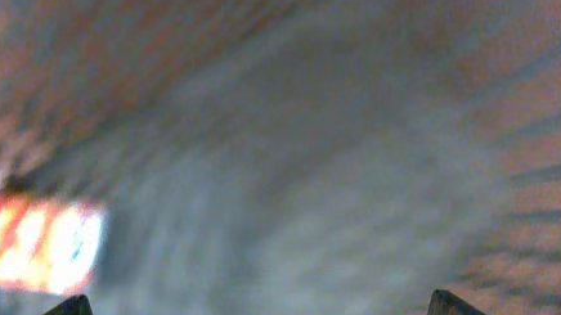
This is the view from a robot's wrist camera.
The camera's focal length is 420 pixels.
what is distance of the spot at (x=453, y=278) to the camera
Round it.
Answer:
30 centimeters
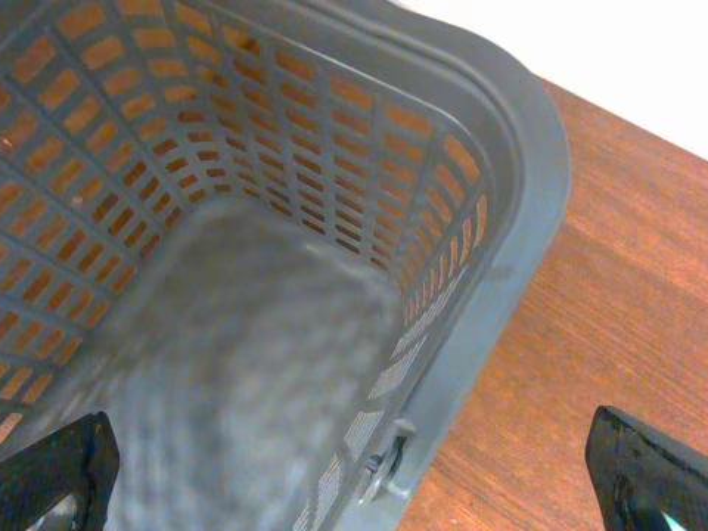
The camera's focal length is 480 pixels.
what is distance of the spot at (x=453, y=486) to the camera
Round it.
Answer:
40 centimeters
